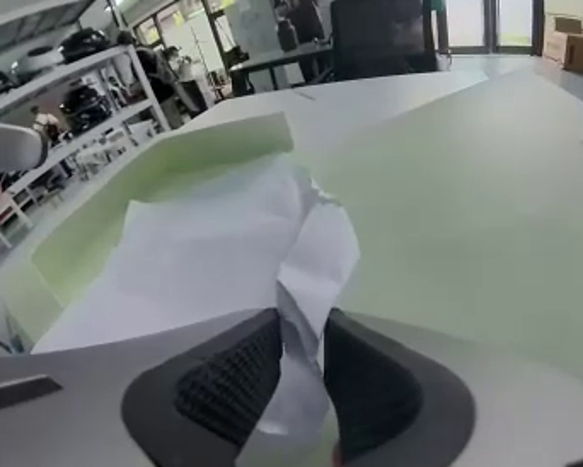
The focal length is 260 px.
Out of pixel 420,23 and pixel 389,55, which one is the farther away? pixel 389,55
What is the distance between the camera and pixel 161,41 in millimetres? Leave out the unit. 5224
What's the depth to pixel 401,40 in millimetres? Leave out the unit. 965
